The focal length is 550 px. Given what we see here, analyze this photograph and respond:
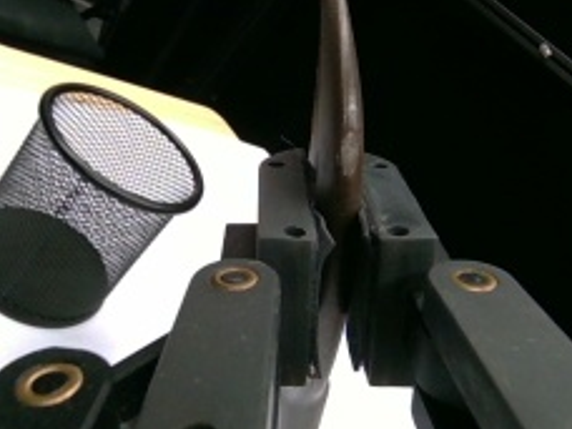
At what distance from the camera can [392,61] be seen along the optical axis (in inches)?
51.79

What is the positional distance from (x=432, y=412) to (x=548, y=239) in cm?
115.0

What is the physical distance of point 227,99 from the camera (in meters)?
1.569

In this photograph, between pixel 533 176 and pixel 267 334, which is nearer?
pixel 267 334

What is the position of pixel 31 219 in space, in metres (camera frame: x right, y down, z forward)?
(-0.117, 0.002, 0.251)

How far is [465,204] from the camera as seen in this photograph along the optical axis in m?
1.207

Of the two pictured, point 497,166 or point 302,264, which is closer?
point 302,264

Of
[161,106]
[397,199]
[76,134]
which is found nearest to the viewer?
[397,199]

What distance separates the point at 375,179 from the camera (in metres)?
0.107

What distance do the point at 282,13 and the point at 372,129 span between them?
0.409 metres

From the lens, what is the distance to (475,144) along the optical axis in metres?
1.199

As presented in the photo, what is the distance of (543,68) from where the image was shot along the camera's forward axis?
3.666 feet

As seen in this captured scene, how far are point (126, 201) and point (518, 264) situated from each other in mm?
1061

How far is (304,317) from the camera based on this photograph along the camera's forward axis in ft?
0.284

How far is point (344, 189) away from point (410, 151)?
1.233m

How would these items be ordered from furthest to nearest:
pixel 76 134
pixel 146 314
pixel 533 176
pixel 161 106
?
pixel 533 176, pixel 161 106, pixel 146 314, pixel 76 134

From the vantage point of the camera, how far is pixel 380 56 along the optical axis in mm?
1332

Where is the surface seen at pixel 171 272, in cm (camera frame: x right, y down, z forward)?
(-8.1, 4.1, 39.0)

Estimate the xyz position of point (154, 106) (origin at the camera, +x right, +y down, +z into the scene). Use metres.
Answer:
(-0.147, -0.121, 0.605)

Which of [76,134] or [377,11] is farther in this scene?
[377,11]

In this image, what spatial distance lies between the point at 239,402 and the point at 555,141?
3.944ft

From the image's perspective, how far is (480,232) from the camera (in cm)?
118.5

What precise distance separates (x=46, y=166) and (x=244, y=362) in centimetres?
20.9
